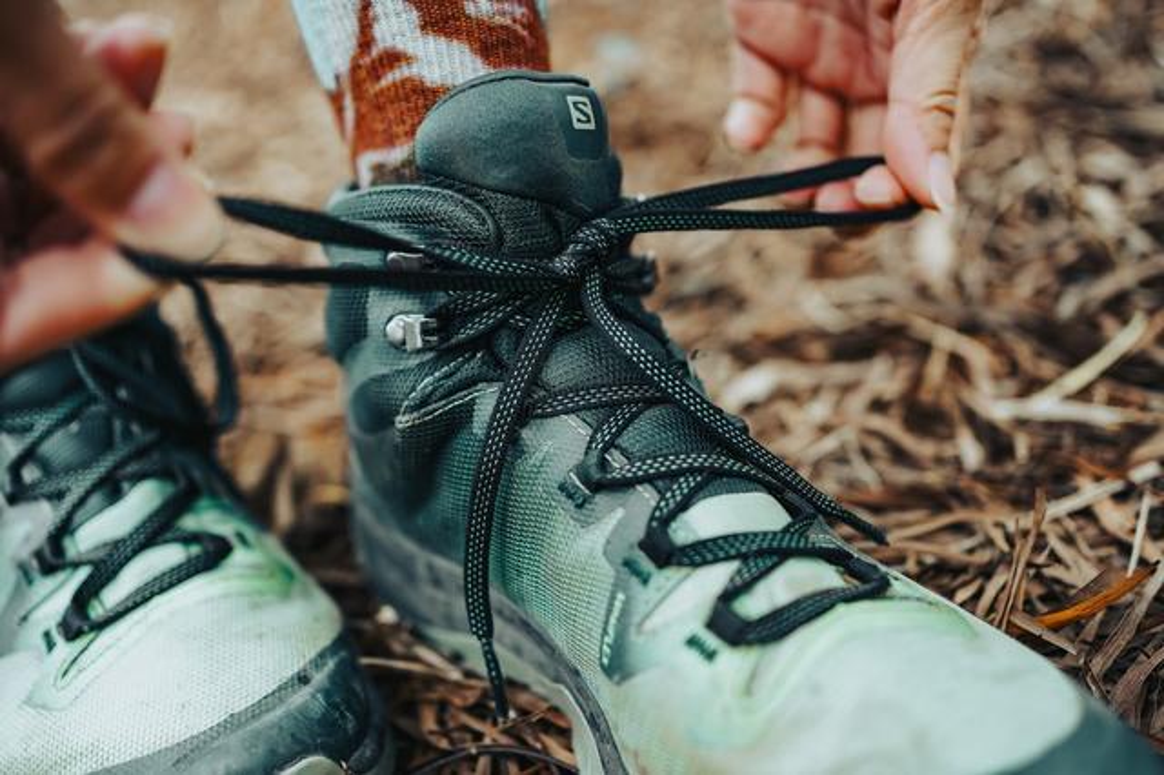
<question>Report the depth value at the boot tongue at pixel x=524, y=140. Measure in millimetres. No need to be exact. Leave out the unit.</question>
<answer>561</answer>
